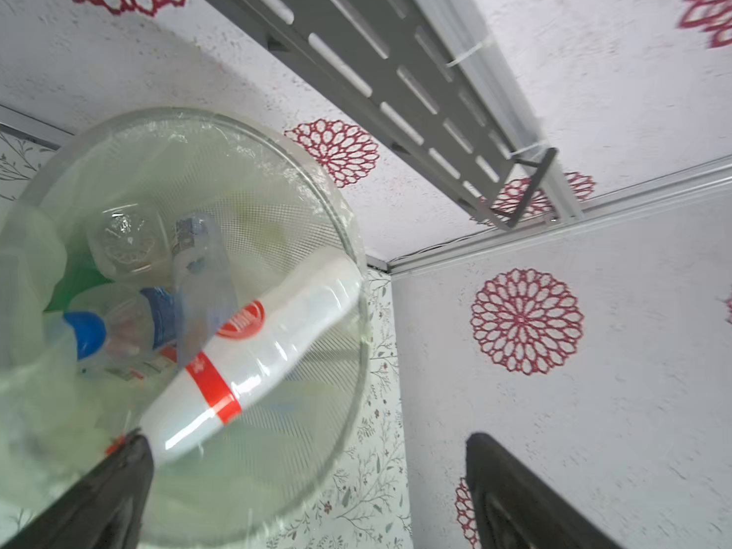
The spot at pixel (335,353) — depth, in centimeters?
31.4 centimeters
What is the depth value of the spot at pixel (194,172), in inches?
9.5 inches
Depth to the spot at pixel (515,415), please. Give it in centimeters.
73.1 centimeters
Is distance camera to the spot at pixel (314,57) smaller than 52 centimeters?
Yep
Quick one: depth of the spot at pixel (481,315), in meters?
0.799 meters
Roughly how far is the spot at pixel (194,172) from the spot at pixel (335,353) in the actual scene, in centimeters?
19.2 centimeters
